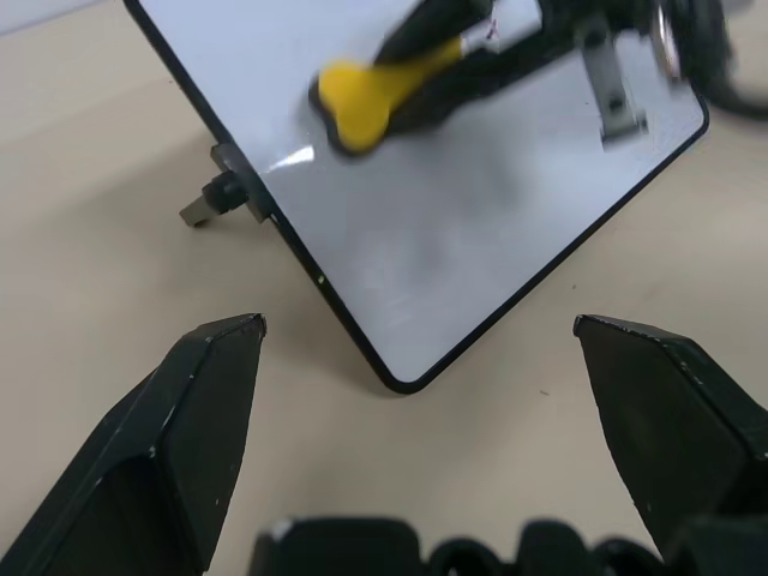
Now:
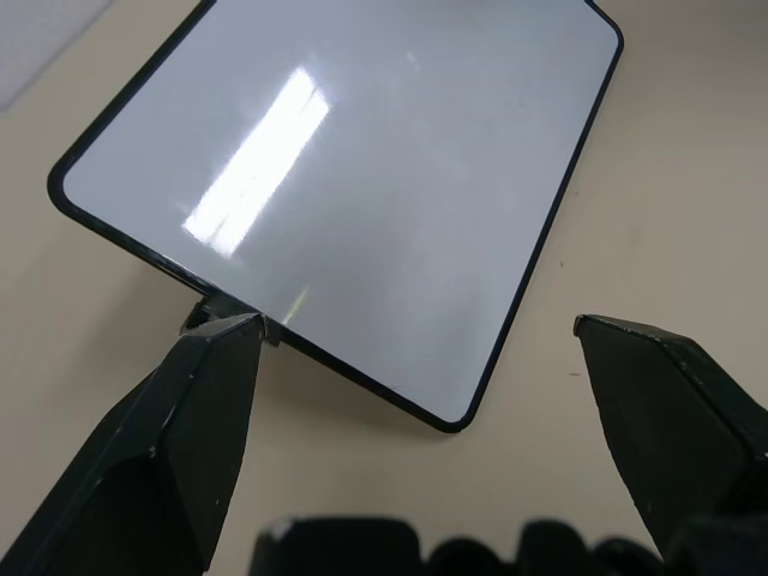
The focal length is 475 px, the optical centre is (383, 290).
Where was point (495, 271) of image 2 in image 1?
[503, 262]
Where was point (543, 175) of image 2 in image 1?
[584, 201]
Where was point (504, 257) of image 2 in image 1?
[518, 254]
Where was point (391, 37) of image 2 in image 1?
[494, 12]
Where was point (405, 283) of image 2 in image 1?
[413, 228]
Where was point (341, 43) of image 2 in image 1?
out of view
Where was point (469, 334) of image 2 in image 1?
[455, 307]
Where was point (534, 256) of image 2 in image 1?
[547, 268]
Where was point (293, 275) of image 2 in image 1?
[311, 164]
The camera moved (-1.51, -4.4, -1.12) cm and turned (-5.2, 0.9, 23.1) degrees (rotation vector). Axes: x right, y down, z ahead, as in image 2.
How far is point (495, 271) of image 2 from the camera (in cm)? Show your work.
Match in image 1: (503, 262)
Lens distortion: small
With the camera's turn undone = (503, 262) rotated by (5.2, -0.9, -23.1) degrees = (467, 176)
Shift in y = 176 − 271 = -95 px
Pixels from centre = 176 − 290 = -114 px
Depth = (focal length × move down − pixels from centre × move ahead) / shift = (475 × (-4.4) − (-114) × (-1.12)) / (-95) = (-2090 − 127.68) / (-95) = -2217.68 / (-95) = 23.3 cm
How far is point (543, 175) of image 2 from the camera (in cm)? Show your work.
Match in image 1: (584, 201)
Lens distortion: small
With the camera's turn undone = (584, 201) rotated by (5.2, -0.9, -23.1) degrees = (520, 85)
Shift in y = 85 − 175 = -90 px
Pixels from centre = 85 − 290 = -205 px
Depth = (focal length × move down − pixels from centre × move ahead) / shift = (475 × (-4.4) − (-205) × (-1.12)) / (-90) = (-2090 − 229.6) / (-90) = -2319.6 / (-90) = 25.8 cm
